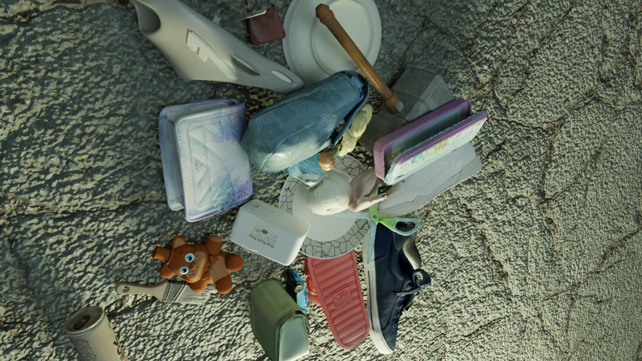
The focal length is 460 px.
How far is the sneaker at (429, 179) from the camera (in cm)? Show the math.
Edge pixels: (379, 211), (478, 156)
Actual span parallel to the image plane: about 21.6 cm
Span in pixels = sqrt((478 - 379)^2 + (211 - 156)^2) = 113 px
Depth = focal length * actual span / span in pixels = 460 * 21.6 / 113 = 87.9 cm
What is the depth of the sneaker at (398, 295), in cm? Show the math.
Edge pixels: (380, 223), (390, 353)
Actual span parallel to the image plane: about 25.4 cm
Span in pixels = sqrt((390 - 380)^2 + (353 - 223)^2) = 130 px
Depth = focal length * actual span / span in pixels = 460 * 25.4 / 130 = 89.9 cm
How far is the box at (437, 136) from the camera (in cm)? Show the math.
Edge pixels: (375, 172), (485, 111)
Actual span parallel to the image plane: about 20.8 cm
Span in pixels = sqrt((485 - 375)^2 + (172 - 111)^2) = 126 px
Depth = focal length * actual span / span in pixels = 460 * 20.8 / 126 = 75.9 cm
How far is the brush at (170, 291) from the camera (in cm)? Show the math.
Edge pixels: (115, 286), (210, 294)
Actual span parallel to the image plane: about 15.0 cm
Span in pixels = sqrt((210 - 115)^2 + (294 - 286)^2) = 95 px
Depth = focal length * actual span / span in pixels = 460 * 15.0 / 95 = 72.6 cm
